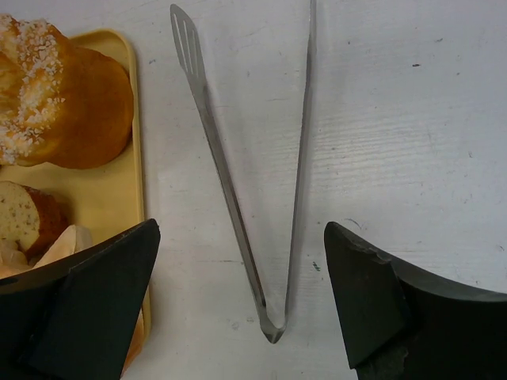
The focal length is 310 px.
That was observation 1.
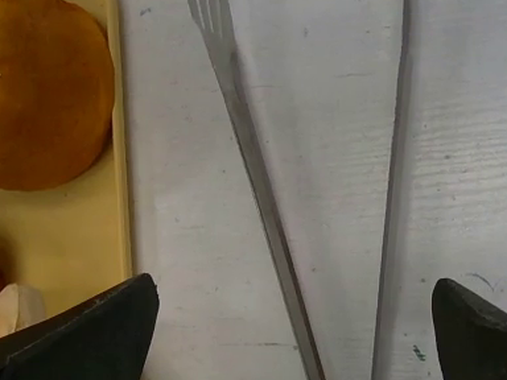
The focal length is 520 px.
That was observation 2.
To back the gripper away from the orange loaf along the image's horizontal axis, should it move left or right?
right
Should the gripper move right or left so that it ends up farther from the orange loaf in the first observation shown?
right
